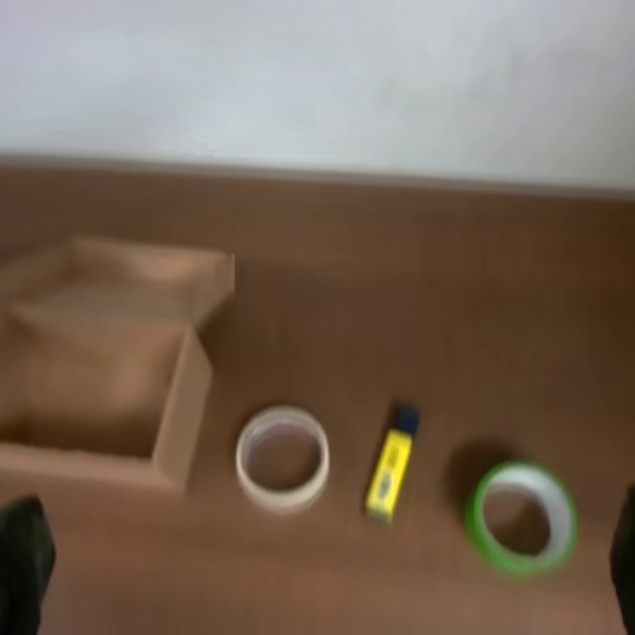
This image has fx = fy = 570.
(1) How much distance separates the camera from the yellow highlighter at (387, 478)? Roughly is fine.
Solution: approximately 55 centimeters
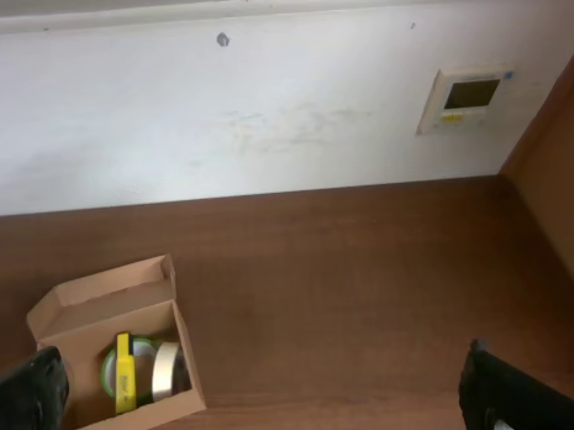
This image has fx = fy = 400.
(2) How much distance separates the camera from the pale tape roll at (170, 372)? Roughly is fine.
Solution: approximately 53 centimeters
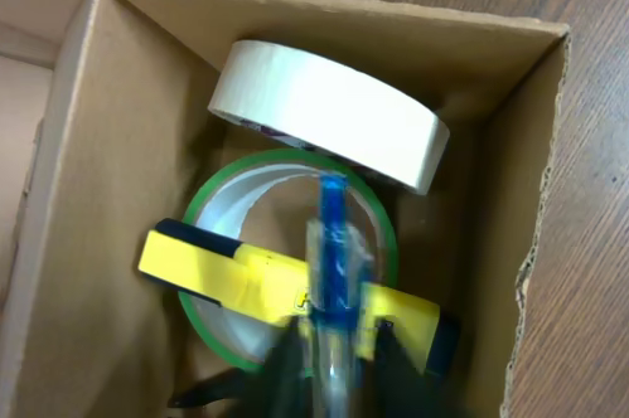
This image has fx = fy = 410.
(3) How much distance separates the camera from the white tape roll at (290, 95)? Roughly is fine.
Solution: approximately 13 centimeters
